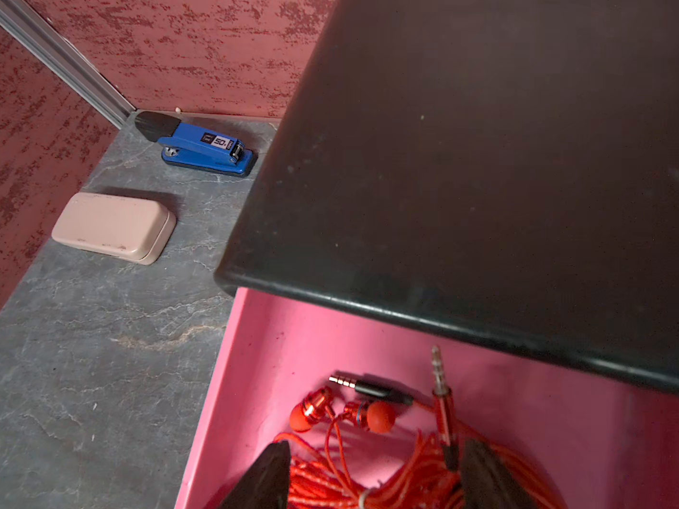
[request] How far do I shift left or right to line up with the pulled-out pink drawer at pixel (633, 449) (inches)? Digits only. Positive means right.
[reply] 3.6
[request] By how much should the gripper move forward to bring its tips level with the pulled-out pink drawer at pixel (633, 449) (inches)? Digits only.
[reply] 0.6
